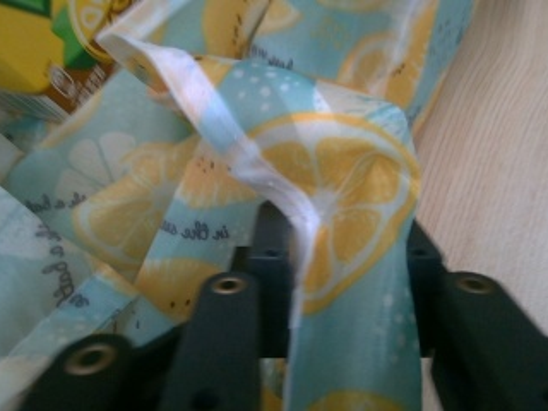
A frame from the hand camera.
What is the distance between the camera and the surface at x=454, y=28? Tell me briefly.
=> Depth: 123 mm.
Need depth of the surface at x=442, y=204 from the camera. Tell me briefly.
=> Close to 128 mm.
Along the viewing direction, how far away is the surface at x=389, y=26? Answer in a sentence.
=> That's 119 mm.
How far is the surface at x=278, y=226 from me, looking through this camera? Answer in a sentence.
=> It's about 87 mm away.
whats closer to the camera the surface at x=165, y=283 or the surface at x=372, y=348
Answer in a sentence.
=> The surface at x=372, y=348 is in front.
depth from camera for the surface at x=322, y=351
Tell me briefly.
=> 71 mm from the camera.
Measure how far the surface at x=442, y=204 and the surface at x=454, y=28 are from each other. Tell me briefly.
=> Approximately 60 mm.
